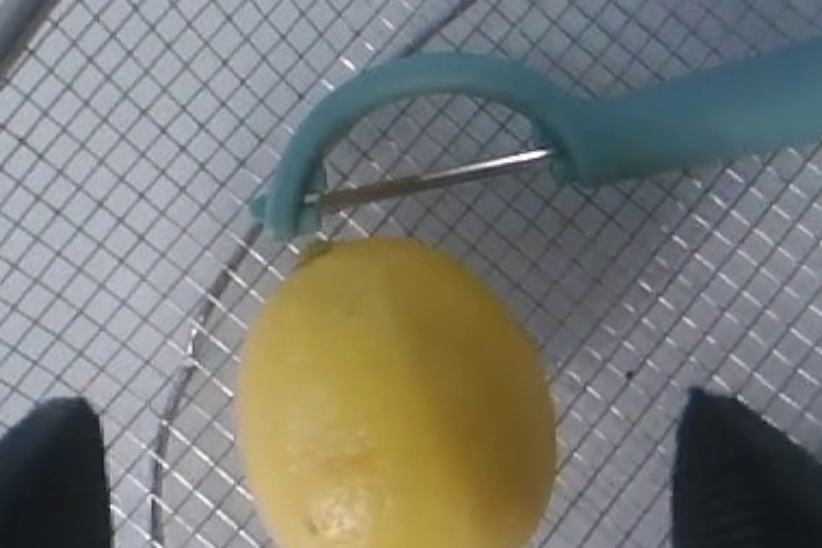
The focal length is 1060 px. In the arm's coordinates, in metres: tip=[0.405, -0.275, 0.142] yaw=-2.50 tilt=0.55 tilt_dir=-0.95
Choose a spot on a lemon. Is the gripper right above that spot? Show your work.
Lemon: at (392, 393)
Spot straight below the gripper: (381, 448)
Gap right in the picture: about 0.002 m
Gap up in the picture: about 0.009 m
Picture right, in the arm's axes = (cos(yaw), sin(yaw)) = (cos(-2.50), sin(-2.50)) = (-0.801, -0.598)
Picture up, in the arm's axes = (-sin(yaw), cos(yaw)) = (0.598, -0.801)
Move = gap right * picture right + gap up * picture up = 0.002 * (-0.801, -0.598) + 0.009 * (0.598, -0.801) = (0.004, -0.008) m
New position = tip + move = (0.405, -0.275) + (0.004, -0.008) = (0.409, -0.283) m
Length of the move = sqrt(0.004^2 + (-0.008)^2) = 0.009 m
Lined up (within 0.02 m)? 0.009 < 0.02, so yes
